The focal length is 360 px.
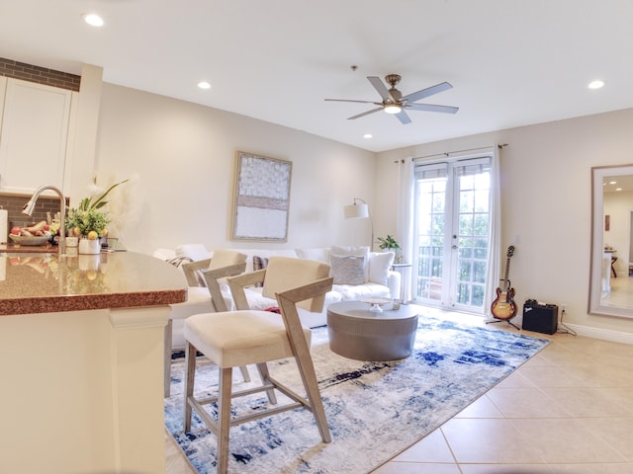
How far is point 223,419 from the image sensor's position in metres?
1.53

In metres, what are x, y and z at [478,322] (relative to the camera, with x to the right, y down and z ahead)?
(2.20, 1.17, 4.87)

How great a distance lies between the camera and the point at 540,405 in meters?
2.46

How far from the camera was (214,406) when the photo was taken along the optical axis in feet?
7.31

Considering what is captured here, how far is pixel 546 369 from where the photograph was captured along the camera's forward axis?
10.4 feet

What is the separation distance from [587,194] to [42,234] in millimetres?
5887

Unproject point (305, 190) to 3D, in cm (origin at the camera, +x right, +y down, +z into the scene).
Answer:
(-18, -73, 553)

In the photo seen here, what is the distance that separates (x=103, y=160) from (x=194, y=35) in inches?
68.5

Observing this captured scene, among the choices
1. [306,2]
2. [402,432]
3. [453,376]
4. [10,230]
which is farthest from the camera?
[10,230]

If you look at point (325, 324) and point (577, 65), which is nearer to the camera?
point (577, 65)

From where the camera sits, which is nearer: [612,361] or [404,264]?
[612,361]

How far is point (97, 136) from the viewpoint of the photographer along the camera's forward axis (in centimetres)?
370

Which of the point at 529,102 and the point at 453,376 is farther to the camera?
the point at 529,102

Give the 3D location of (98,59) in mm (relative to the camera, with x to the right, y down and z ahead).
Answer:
(-2036, -1657, 3338)

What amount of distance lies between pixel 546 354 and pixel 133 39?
4.82 meters

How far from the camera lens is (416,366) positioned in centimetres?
307

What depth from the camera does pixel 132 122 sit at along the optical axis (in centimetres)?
393

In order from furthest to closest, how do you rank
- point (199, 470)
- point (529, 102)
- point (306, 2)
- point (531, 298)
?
point (531, 298) → point (529, 102) → point (306, 2) → point (199, 470)

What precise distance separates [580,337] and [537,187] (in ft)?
6.37

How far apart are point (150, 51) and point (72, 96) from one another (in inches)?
39.1

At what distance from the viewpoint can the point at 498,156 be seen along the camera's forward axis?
199 inches

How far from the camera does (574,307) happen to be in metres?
4.45

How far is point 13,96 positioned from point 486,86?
448 cm
